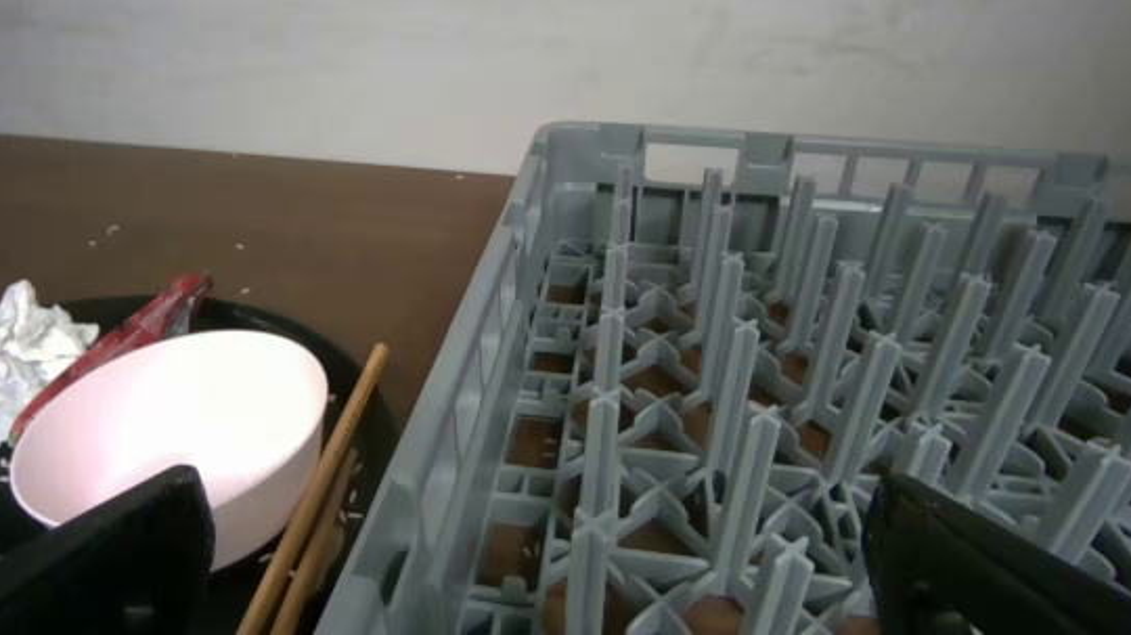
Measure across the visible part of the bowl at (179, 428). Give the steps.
Actual size ≈ 11.8 cm
Opposite edges: (53, 399), (314, 471)
Apparent size = √((314 − 53)² + (471 − 399)²) = 271 px
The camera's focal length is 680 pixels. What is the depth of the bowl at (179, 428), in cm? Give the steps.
Distance from the camera = focal length × actual size / apparent size = 680 × 11.8 / 271 = 29.6 cm
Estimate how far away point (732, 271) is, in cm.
31.8
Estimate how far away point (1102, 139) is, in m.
0.537
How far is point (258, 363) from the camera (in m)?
0.328
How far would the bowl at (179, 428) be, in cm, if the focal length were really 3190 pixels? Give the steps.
Distance from the camera = focal length × actual size / apparent size = 3190 × 11.8 / 271 = 138.9 cm
